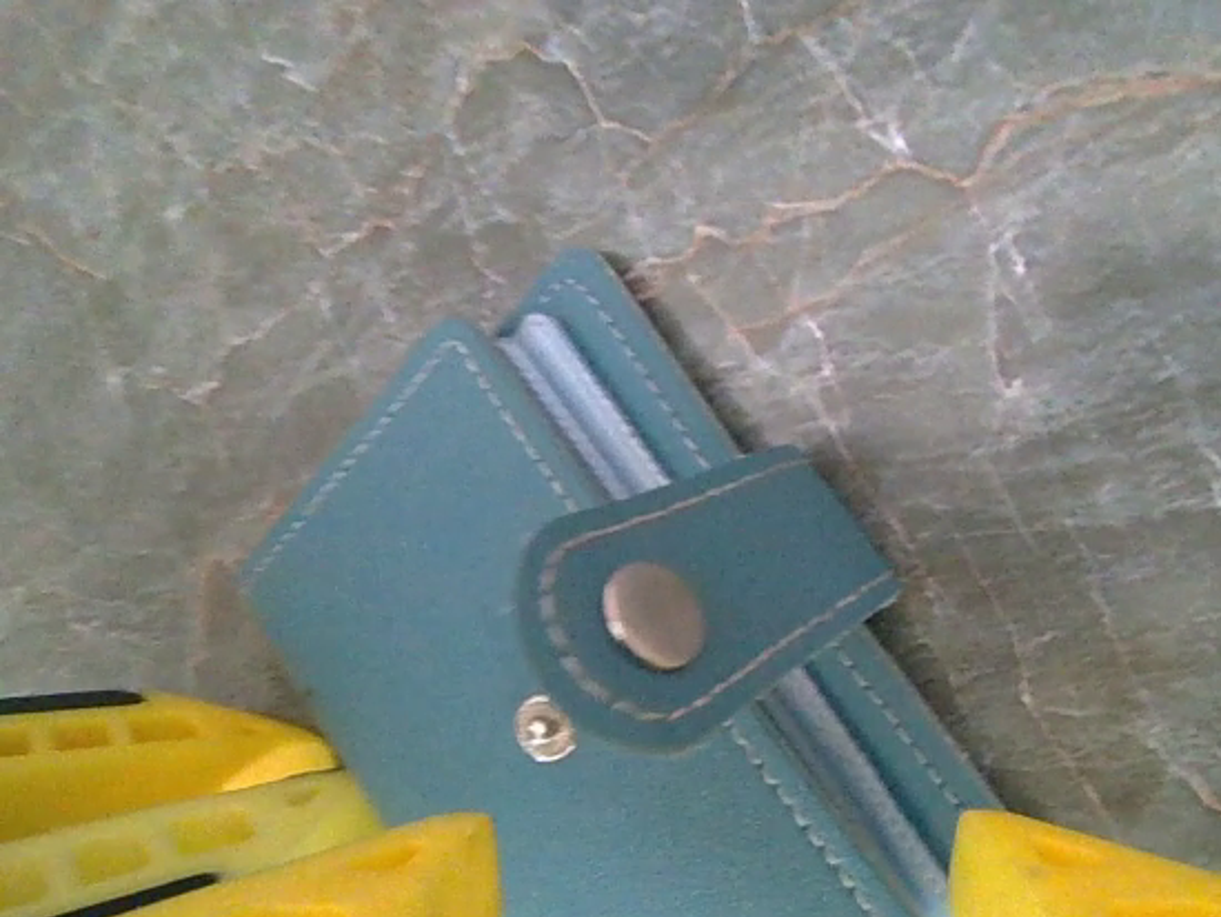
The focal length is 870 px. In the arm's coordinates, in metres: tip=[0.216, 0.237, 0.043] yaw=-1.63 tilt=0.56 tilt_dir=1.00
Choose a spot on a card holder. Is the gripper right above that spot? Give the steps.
Card holder: pixel (727, 853)
Going straight down, the gripper lands at: (772, 801)
Gap right in the picture ~ -0.006 m
Gap up in the picture ~ -0.008 m
Picture right, in the arm's axes = (cos(yaw), sin(yaw)) = (cos(-1.63), sin(-1.63)) = (-0.059, -0.998)
Picture up, in the arm's axes = (-sin(yaw), cos(yaw)) = (0.998, -0.059)
Move = gap right * picture right + gap up * picture up = -0.006 * (-0.059, -0.998) + (-0.008) * (0.998, -0.059) = (-0.008, 0.006) m
New position = tip + move = (0.216, 0.237) + (-0.008, 0.006) = (0.208, 0.243) m
Length of the move = sqrt((-0.008)**2 + 0.006**2) = 0.010 m
Lined up (within 0.02 m)? 0.010 < 0.02, so yes
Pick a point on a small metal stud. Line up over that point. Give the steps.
Small metal stud: pixel (545, 731)
Going straight down, the gripper lands at: (772, 801)
Gap right in the picture ~ -0.032 m
Gap up in the picture ~ 0.003 m
Picture right, in the arm's axes = (cos(yaw), sin(yaw)) = (cos(-1.63), sin(-1.63)) = (-0.059, -0.998)
Picture up, in the arm's axes = (-sin(yaw), cos(yaw)) = (0.998, -0.059)
Move = gap right * picture right + gap up * picture up = -0.032 * (-0.059, -0.998) + 0.003 * (0.998, -0.059) = (0.005, 0.032) m
New position = tip + move = (0.216, 0.237) + (0.005, 0.032) = (0.221, 0.269) m
Length of the move = sqrt(0.005**2 + 0.032**2) = 0.032 m
Lined up before moving (within 0.02 m)? 0.032 >= 0.02, so no
